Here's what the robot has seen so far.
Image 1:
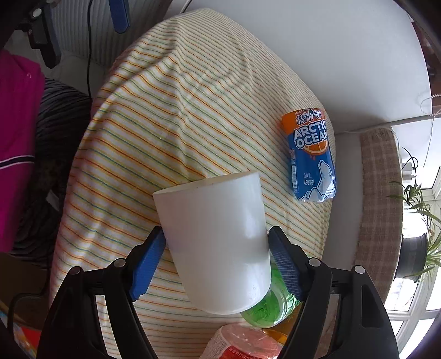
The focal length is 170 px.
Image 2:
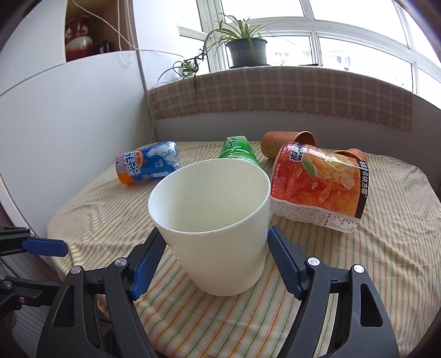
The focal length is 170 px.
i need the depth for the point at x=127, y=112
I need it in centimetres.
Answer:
51.8cm.
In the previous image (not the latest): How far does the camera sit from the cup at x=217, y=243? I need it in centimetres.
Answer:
8.3cm.
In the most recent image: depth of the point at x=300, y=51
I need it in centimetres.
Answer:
78.5cm.
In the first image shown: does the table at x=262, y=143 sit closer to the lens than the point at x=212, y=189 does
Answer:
Nope.
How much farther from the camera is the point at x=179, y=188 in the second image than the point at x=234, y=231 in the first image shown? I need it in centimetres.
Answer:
4.0cm.
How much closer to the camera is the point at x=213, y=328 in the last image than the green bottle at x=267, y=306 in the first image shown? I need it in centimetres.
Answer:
3.1cm.
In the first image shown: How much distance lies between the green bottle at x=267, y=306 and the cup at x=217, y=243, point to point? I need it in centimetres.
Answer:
11.0cm.
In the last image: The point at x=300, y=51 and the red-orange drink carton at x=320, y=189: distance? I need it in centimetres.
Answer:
121.0cm.
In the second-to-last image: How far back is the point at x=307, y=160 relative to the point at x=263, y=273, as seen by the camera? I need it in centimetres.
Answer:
9.4cm.
